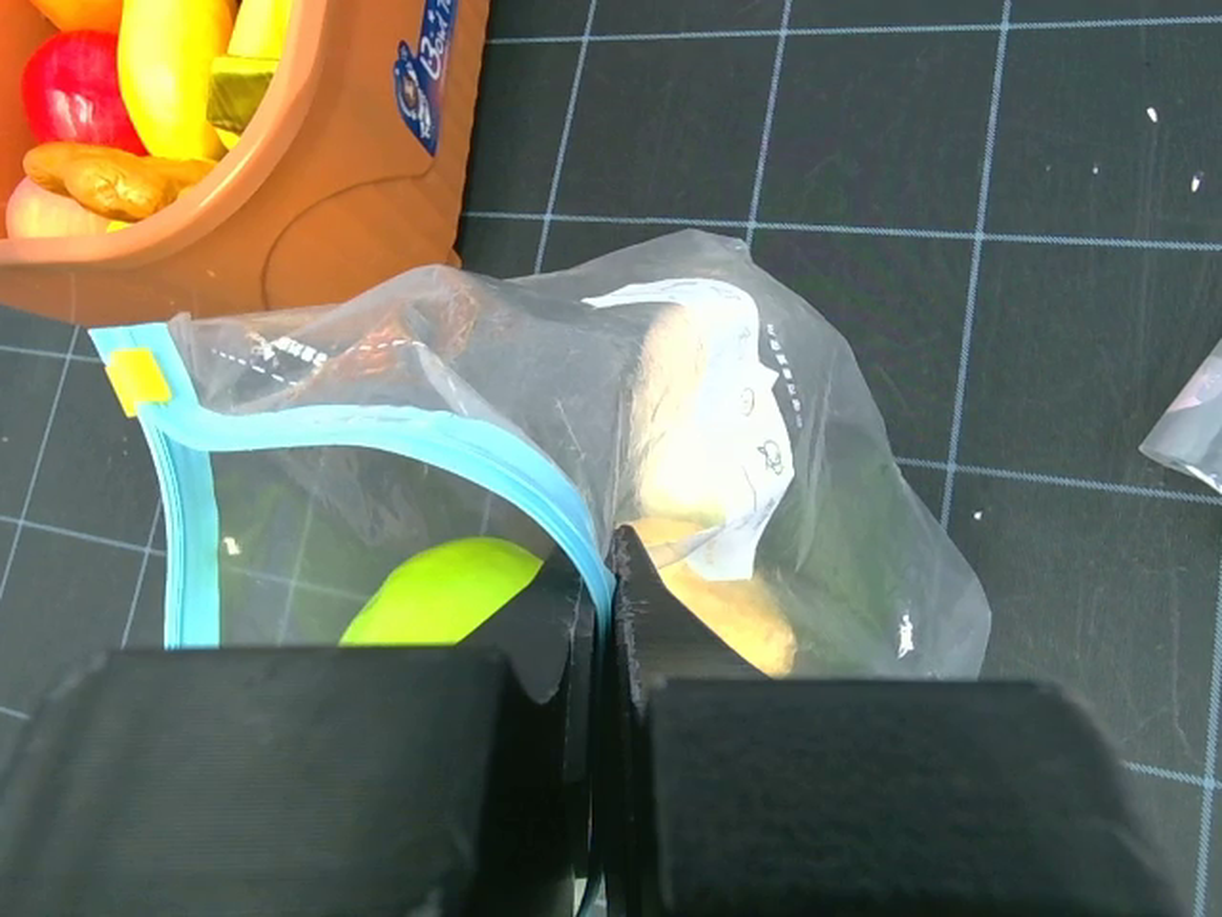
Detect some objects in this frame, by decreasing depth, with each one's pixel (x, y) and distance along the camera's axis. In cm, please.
1. red toy apple: [69, 88]; 38.3 cm
2. yellow toy banana: [167, 50]; 35.4 cm
3. orange plastic bin: [329, 193]; 28.8 cm

